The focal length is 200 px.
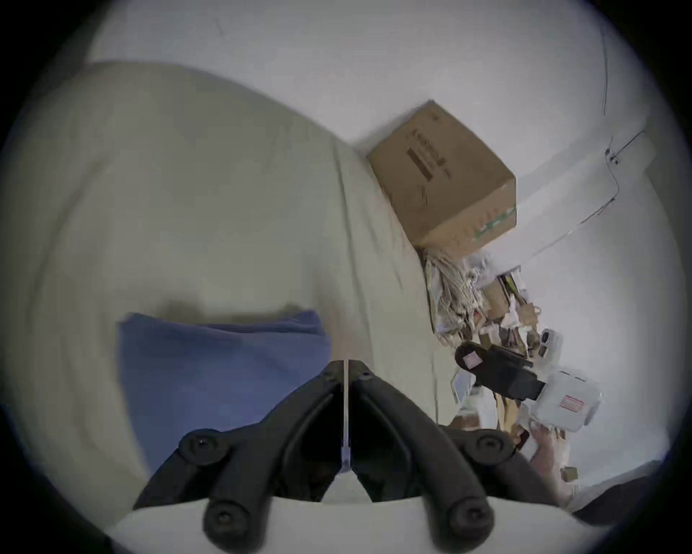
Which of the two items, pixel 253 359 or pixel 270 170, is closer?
pixel 253 359

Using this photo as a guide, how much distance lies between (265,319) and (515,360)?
1.009 feet

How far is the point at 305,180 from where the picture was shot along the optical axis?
43.5 centimetres

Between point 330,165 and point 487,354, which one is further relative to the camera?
point 330,165

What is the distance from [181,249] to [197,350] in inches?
4.58

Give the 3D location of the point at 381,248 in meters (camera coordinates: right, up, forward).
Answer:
(0.094, 0.080, 0.542)

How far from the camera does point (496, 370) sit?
18.7 cm

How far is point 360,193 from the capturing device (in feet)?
2.095

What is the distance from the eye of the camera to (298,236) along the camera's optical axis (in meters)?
0.335

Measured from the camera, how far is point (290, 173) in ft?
1.329

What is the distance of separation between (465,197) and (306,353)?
2.452ft

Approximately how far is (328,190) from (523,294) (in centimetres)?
295.7

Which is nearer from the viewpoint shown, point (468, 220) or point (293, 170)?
point (293, 170)

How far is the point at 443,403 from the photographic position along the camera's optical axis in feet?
1.371

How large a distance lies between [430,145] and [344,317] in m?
0.866

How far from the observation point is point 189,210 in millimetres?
206

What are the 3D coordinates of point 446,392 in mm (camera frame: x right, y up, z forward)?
(272, -310, 455)

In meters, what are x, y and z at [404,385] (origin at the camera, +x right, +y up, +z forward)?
(0.112, -0.205, 0.348)

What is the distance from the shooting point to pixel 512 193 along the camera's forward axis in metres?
0.582

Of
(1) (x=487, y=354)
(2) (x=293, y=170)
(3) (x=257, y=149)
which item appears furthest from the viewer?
(2) (x=293, y=170)

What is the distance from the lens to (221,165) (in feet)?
0.899

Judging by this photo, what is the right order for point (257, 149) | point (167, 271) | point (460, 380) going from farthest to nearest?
point (460, 380)
point (257, 149)
point (167, 271)

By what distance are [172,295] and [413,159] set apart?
0.980m
